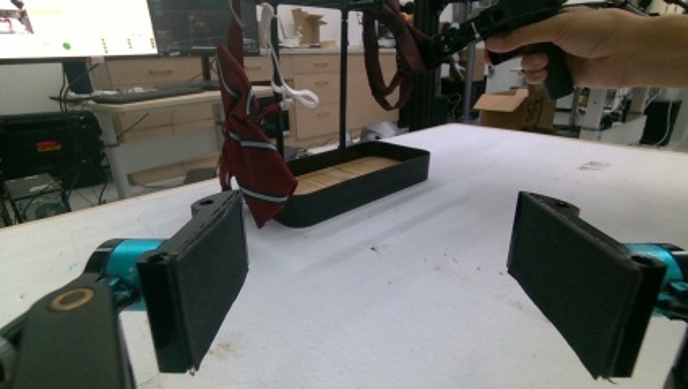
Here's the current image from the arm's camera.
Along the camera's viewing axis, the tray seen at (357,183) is 33 centimeters out.
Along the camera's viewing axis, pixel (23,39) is 121 centimeters out.
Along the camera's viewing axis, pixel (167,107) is 130 centimeters out.
